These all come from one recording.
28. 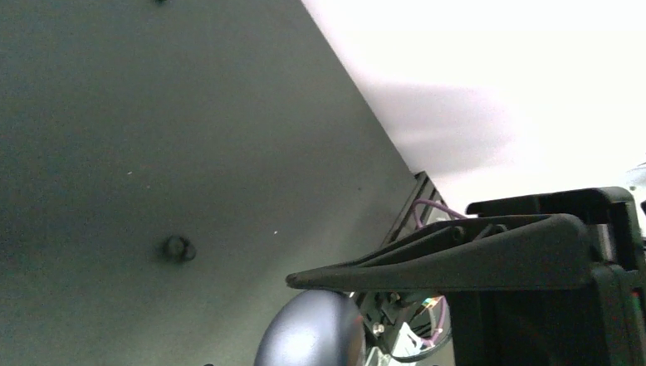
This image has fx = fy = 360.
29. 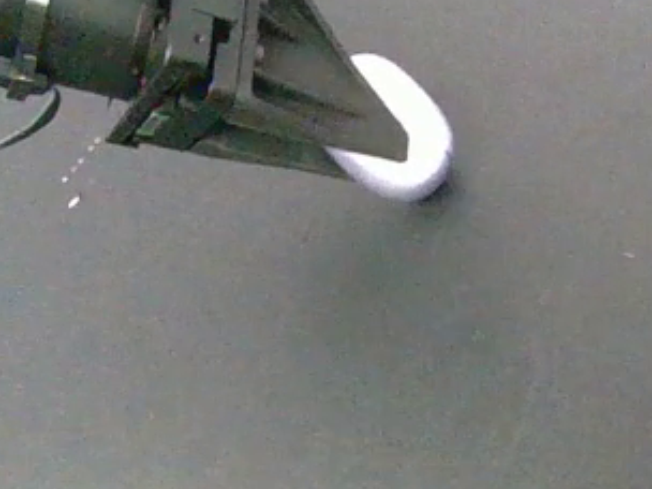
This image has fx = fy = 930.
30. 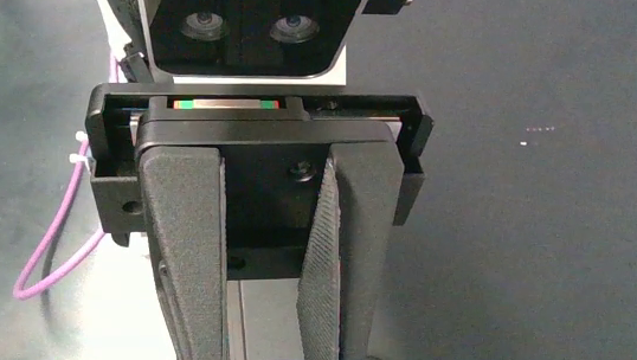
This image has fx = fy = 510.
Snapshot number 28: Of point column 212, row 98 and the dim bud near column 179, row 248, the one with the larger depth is point column 212, row 98.
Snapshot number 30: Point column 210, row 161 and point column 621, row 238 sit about 49.7cm from each other.
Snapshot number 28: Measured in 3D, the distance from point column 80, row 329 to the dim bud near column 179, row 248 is 8.9cm.
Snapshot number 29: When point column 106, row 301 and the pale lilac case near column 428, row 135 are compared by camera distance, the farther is point column 106, row 301.
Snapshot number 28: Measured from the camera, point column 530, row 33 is 55.6cm away.
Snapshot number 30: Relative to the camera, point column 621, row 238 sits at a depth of 50.8cm.
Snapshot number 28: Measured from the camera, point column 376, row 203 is 55.8cm away.
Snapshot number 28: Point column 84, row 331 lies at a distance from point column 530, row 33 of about 66.3cm.
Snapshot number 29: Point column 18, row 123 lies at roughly 56.4cm from the camera.
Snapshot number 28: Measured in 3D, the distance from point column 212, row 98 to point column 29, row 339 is 26.9cm.
